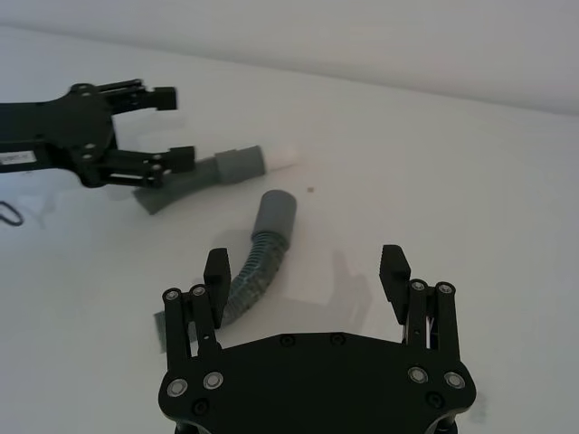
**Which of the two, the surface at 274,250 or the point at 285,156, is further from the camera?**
the point at 285,156

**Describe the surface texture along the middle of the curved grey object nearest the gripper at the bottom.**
It has closely spaced ridges, like a corrugated hose.

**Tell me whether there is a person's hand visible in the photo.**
No, there isn't a hand in view.

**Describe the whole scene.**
Two grey, hose-like pieces lie on a plain pale surface, and one of them has a whitish tip at its end. A black two-fingered gripper reaches in from the bottom, and another black gripper comes in from the left near the farther piece.

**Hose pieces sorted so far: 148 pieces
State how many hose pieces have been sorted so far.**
148 pieces

